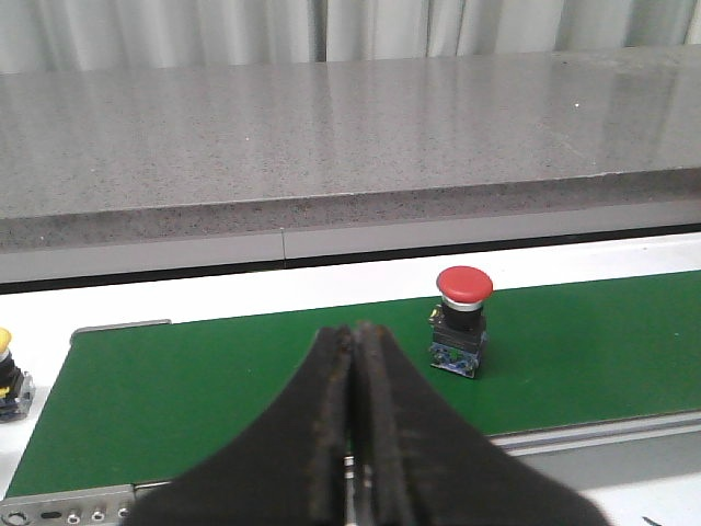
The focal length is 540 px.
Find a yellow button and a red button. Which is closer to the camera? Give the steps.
Yellow button: pixel (6, 336), depth ≈ 43.1 cm
Red button: pixel (461, 284), depth ≈ 36.4 cm
Compare the depths: 36.4 < 43.1
Closer to the camera: red button
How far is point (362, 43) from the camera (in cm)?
114.1
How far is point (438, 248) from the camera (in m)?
0.66
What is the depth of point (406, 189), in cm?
59.8
